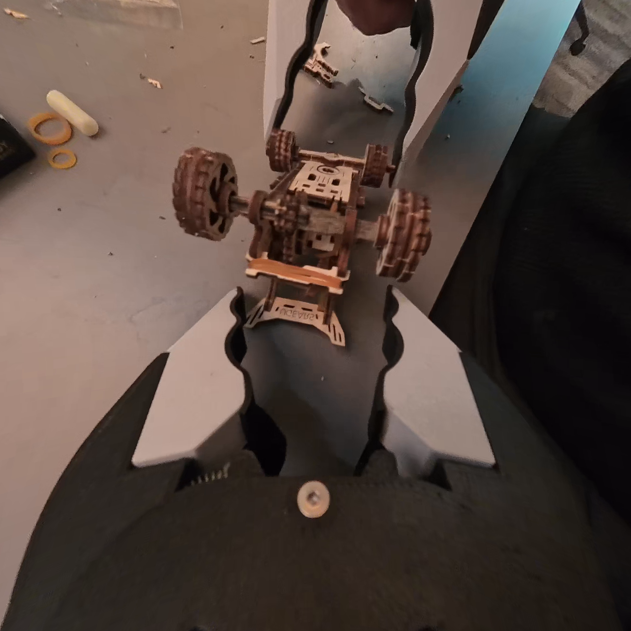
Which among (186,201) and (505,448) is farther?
(186,201)

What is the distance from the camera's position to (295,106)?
19.4 cm

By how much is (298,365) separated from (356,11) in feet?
0.712

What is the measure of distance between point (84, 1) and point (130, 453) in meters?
0.284

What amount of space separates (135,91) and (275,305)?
168 millimetres

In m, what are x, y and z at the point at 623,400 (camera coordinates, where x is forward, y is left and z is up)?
(0.141, -0.165, -0.045)

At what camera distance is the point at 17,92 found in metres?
0.155

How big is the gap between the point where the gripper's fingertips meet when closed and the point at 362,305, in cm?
3.4

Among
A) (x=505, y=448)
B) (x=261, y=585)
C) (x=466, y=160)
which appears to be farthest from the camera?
(x=466, y=160)

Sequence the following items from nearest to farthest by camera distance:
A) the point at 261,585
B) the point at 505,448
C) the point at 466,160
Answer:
the point at 261,585
the point at 505,448
the point at 466,160

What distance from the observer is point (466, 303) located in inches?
7.19

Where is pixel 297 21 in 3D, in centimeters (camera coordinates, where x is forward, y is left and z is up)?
(12.6, 0.8, 14.0)

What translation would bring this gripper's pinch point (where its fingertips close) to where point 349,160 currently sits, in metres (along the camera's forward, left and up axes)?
(0.003, -0.020, 0.076)

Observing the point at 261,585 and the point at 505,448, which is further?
the point at 505,448

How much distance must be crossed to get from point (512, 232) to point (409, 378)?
0.608ft

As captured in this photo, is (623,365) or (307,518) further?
(623,365)

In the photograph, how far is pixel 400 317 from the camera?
0.348 feet

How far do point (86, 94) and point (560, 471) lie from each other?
1.219ft

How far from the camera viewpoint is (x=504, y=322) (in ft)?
0.601

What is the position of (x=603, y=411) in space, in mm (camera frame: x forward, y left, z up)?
(149, -162, -54)

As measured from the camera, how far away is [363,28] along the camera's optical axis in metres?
0.168

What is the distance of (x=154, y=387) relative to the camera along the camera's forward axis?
0.251 feet

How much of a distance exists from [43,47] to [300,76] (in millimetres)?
164

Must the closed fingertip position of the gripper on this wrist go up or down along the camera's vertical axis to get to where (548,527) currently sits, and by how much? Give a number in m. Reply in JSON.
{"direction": "down", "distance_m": 0.055}

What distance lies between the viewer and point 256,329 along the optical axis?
0.150 meters

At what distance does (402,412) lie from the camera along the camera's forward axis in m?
0.069

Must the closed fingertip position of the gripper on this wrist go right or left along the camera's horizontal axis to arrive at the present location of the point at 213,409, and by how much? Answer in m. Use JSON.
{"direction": "left", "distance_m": 0.027}
